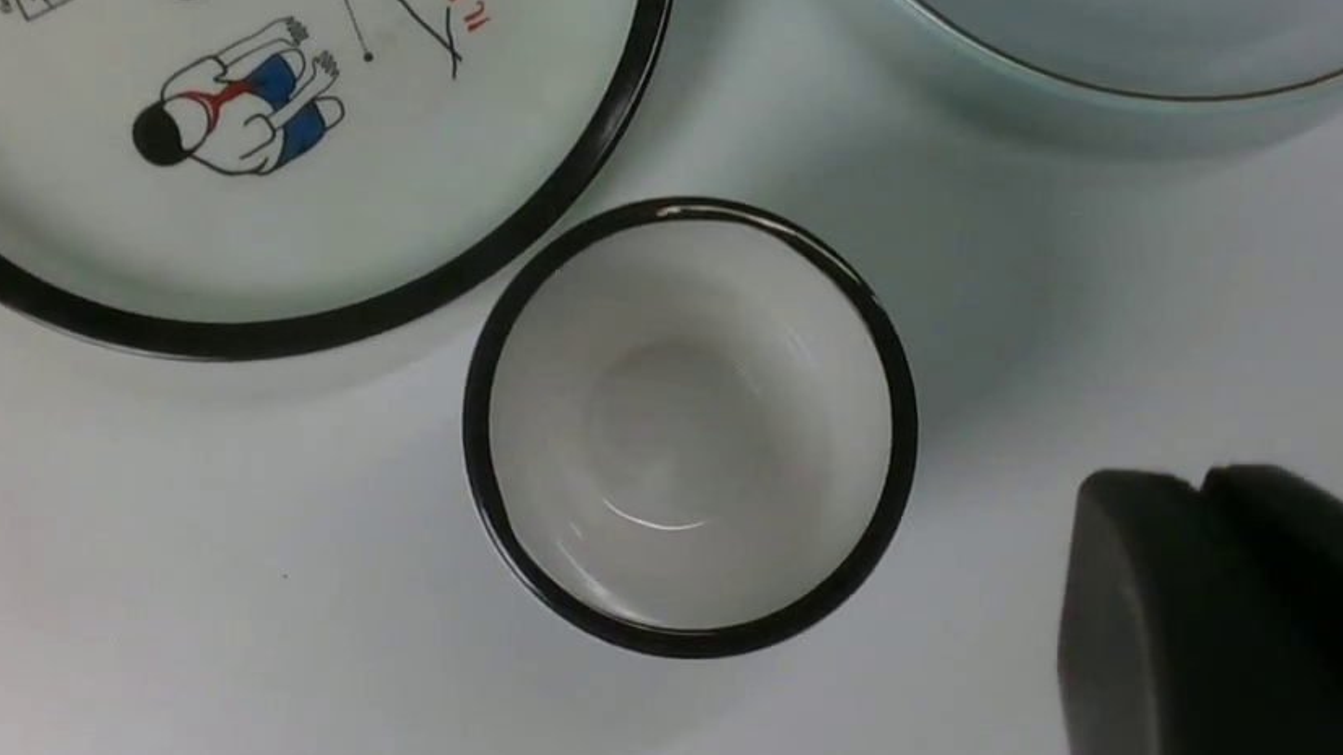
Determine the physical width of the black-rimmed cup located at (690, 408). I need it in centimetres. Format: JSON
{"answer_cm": 7.6}

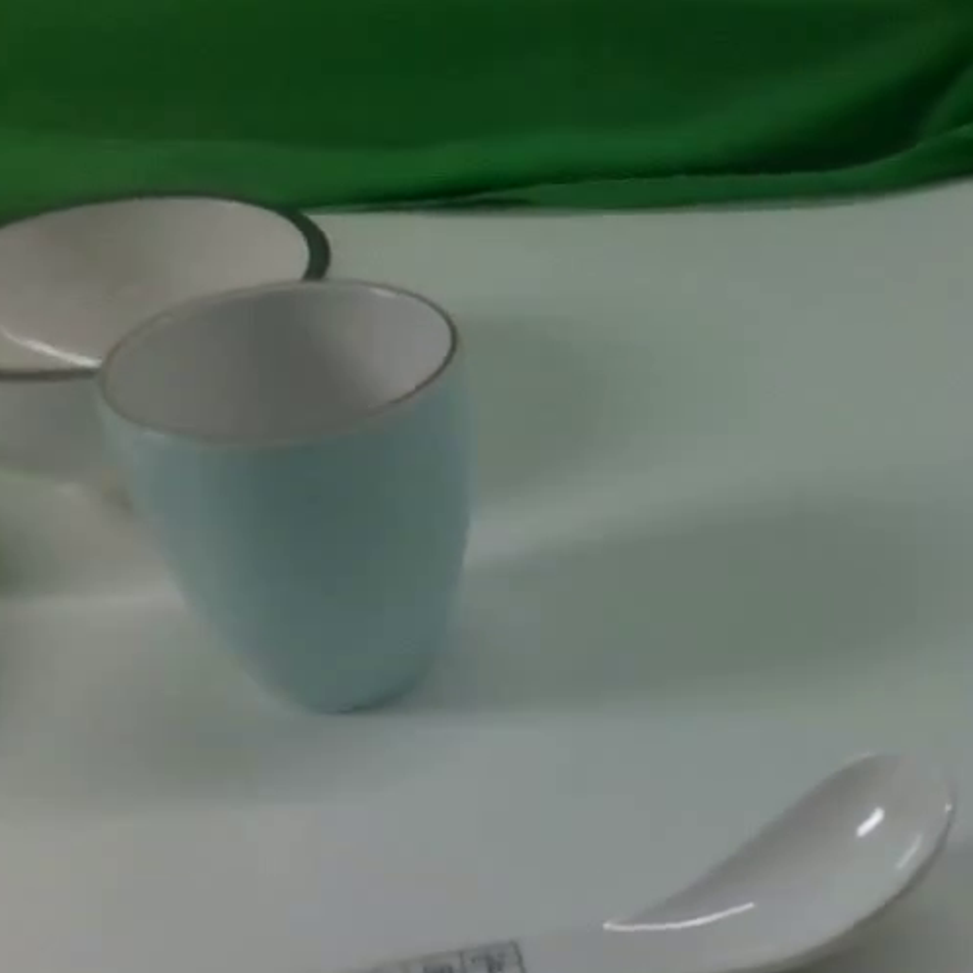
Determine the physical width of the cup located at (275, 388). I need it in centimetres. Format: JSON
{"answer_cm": 6.5}

